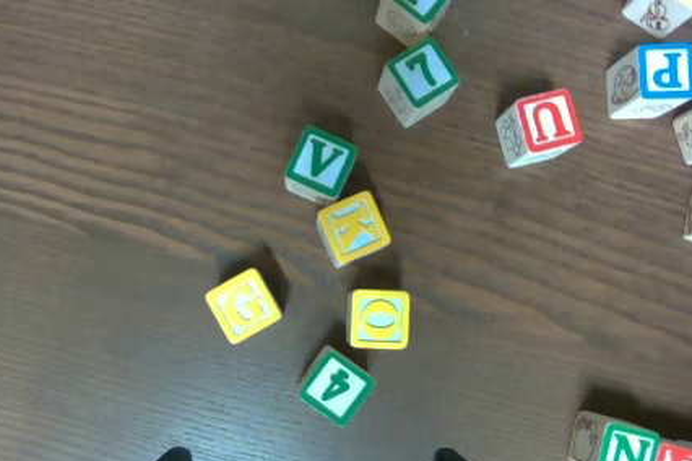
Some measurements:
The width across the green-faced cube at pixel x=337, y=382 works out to 3.2 cm.
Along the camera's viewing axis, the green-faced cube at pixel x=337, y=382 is 27.1 cm out.
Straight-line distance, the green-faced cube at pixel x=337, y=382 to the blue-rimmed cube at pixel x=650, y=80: 23.1 cm.
